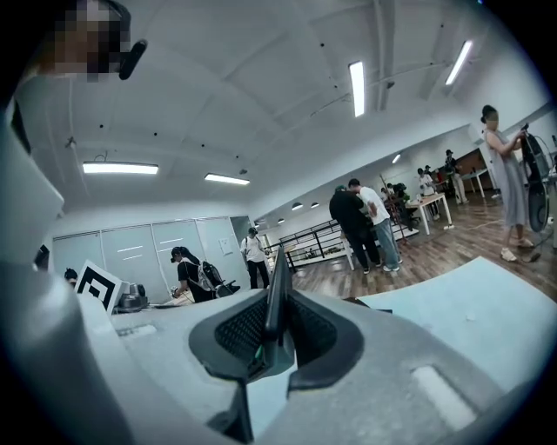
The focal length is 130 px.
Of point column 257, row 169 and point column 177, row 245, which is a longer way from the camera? Point column 257, row 169 is deeper.
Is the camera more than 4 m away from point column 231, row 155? Nope
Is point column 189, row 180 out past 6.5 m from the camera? Nope
